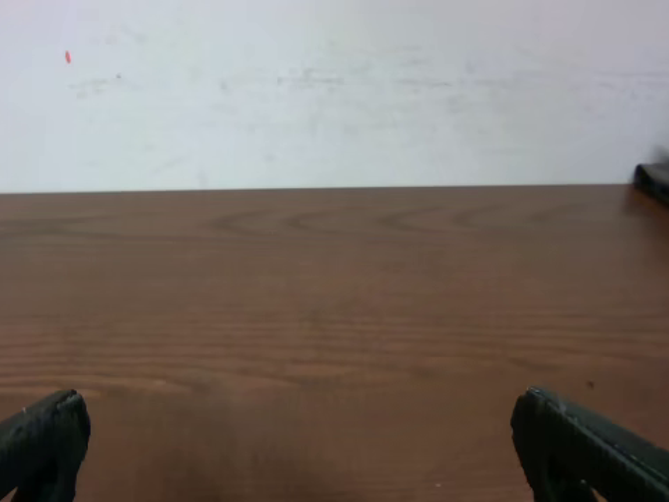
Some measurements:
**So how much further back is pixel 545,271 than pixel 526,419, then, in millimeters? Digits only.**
384

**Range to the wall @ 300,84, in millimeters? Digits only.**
556

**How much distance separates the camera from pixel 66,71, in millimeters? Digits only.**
502

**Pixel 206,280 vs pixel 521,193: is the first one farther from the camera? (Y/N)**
N.

